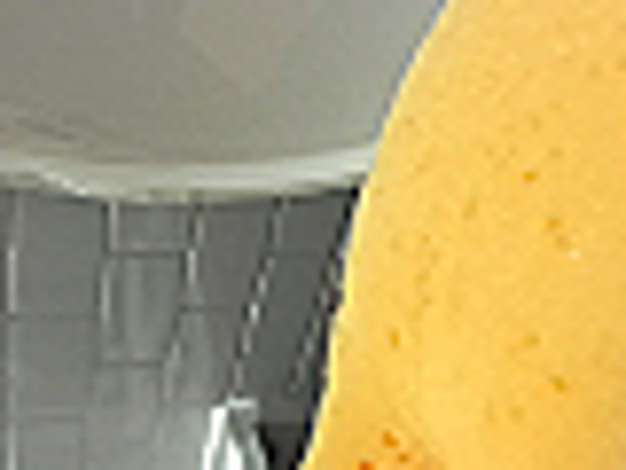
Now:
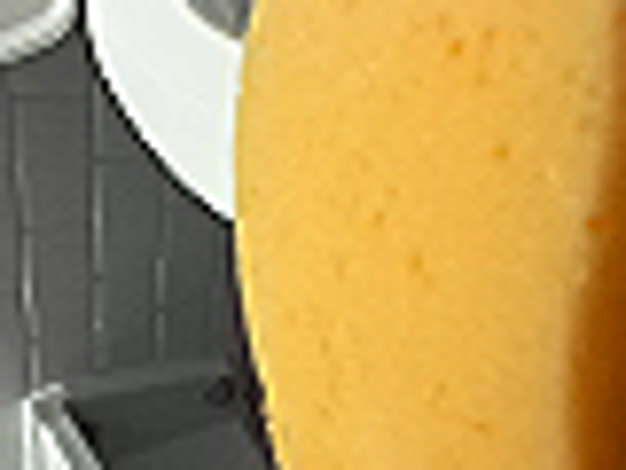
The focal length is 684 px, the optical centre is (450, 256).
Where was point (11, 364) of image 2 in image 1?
[215, 372]
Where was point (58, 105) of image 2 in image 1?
hidden
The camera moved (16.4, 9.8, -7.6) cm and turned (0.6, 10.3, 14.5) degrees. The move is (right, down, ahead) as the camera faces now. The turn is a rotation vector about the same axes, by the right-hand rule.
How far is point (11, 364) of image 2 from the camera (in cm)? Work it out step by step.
In image 1: (215, 372)
Lens distortion: small
Without the rotation = (215, 372) rotated by (-0.6, -10.3, -14.5) degrees = (110, 465)
Disparity in y = 465 - 364 = 101 px
Pixels from centre = 465 - 256 = 209 px
Depth = (focal length * move down - pixels from centre * move ahead) / disparity = (684 * 9.8 - 209 * (-7.6)) / 101 = (6703.2 - (-1588.4)) / 101 = 8291.6 / 101 = 82.1 cm
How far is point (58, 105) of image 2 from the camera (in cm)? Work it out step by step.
In image 1: hidden, so can't triangulate
Depth ≈ 73.0 cm
